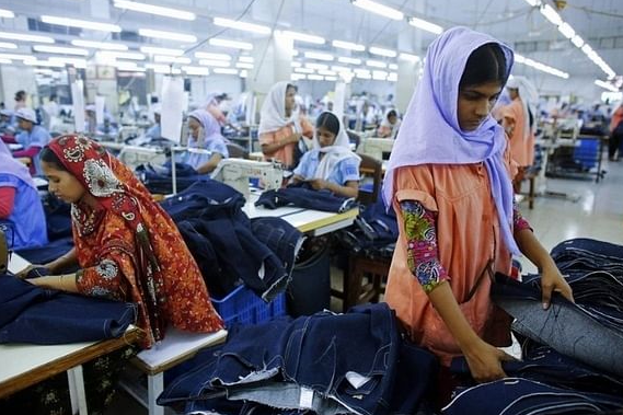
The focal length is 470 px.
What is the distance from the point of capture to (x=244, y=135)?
9.56m

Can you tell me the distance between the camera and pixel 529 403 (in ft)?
2.68

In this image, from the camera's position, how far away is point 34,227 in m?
2.48

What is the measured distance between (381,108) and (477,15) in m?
7.97

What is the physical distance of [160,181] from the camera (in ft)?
10.6

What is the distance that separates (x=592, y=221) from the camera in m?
5.58

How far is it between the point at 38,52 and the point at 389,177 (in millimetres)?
11102

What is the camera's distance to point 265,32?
294 inches

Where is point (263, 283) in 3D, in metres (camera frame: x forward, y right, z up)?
(2.08, -0.22, -0.34)

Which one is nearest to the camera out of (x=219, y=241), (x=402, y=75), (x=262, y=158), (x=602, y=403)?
(x=602, y=403)

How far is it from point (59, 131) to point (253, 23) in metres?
3.85

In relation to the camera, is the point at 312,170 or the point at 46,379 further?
the point at 312,170

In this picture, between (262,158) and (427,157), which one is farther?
(262,158)

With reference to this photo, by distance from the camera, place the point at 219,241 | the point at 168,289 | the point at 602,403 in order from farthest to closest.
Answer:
the point at 219,241 → the point at 168,289 → the point at 602,403

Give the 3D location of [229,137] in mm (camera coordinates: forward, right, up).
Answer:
(9364, -1654, 1411)

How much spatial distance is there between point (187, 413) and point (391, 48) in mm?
10753

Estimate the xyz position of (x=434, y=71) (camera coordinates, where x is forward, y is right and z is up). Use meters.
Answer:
(1.10, 0.29, 0.32)

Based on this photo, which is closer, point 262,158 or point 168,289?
point 168,289

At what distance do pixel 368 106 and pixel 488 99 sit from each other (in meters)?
11.0

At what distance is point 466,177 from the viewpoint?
116 centimetres

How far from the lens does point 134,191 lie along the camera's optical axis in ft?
5.40

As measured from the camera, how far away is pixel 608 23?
10.9m

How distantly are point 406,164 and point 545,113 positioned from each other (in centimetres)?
1543
